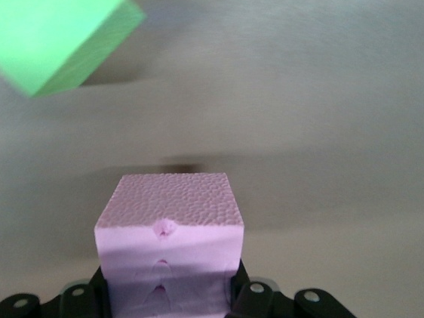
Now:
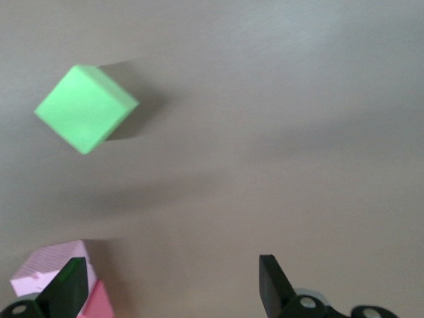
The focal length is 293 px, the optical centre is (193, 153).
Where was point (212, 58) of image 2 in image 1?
out of view
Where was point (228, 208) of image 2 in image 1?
[283, 211]
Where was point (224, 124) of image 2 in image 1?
[296, 66]
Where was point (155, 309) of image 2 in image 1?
out of view
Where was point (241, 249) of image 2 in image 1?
[295, 275]
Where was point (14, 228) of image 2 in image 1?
out of view
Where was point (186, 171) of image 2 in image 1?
[222, 148]
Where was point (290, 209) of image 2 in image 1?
[382, 217]
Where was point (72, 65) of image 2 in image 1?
out of view
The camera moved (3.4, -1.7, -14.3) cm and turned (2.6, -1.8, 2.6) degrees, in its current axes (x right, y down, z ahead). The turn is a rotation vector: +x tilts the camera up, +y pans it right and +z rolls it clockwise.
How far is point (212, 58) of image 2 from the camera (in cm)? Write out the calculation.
Same point in image 1: out of view, so can't triangulate
Depth ≈ 30.7 cm
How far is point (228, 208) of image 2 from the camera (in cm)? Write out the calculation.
Same point in image 1: (283, 211)
Lens distortion: small
Corrected for the turn = (283, 211) rotated by (-2.6, 1.8, -2.6) degrees = (297, 221)
Parallax in x = 297 − 228 = 69 px
Pixels from centre = 297 − 193 = 104 px
Depth = (focal length × move right − pixels from centre × move ahead) / parallax = (293 × 3.4 − 104 × (-14.3)) / 69 = (996.2 − (-1487.2)) / 69 = 2483.4 / 69 = 36.0 cm
